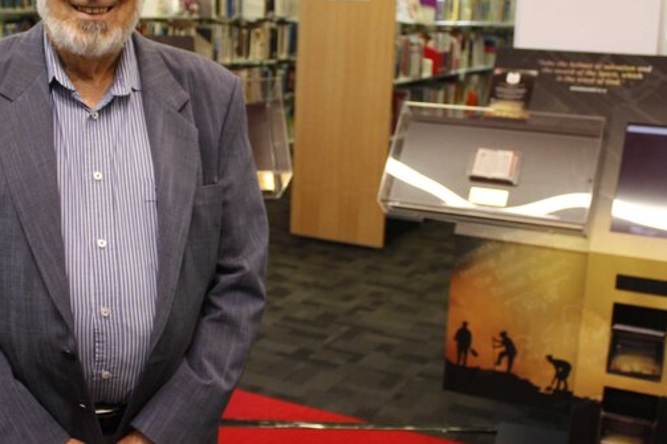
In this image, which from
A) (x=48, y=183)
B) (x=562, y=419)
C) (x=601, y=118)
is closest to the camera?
(x=48, y=183)

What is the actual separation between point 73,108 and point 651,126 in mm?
1835

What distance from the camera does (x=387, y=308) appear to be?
16.2ft

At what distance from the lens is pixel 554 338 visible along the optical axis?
9.37 ft

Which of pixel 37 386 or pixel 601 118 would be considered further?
pixel 601 118

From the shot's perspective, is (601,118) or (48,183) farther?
(601,118)

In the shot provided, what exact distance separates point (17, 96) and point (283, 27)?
26.6 feet

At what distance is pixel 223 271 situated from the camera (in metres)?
1.53

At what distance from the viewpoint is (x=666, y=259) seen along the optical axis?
8.51 feet

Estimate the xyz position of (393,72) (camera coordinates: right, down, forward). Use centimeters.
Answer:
(38, -96, 586)

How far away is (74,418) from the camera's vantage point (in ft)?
4.62

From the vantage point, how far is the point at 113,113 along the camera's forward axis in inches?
57.2

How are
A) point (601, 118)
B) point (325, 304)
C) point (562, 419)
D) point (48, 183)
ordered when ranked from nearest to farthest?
1. point (48, 183)
2. point (601, 118)
3. point (562, 419)
4. point (325, 304)

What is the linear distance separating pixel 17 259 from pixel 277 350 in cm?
295

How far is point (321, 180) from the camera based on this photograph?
6140mm

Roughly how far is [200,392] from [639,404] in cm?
180

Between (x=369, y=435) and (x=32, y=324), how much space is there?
2.11 metres

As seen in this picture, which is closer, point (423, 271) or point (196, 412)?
point (196, 412)

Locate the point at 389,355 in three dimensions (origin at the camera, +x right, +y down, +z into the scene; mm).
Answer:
(253, 619, 4244)

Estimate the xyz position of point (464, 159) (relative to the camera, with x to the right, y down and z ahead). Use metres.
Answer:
(0.40, -0.19, 2.82)

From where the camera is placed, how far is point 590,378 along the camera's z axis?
107 inches

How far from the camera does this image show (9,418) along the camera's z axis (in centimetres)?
135
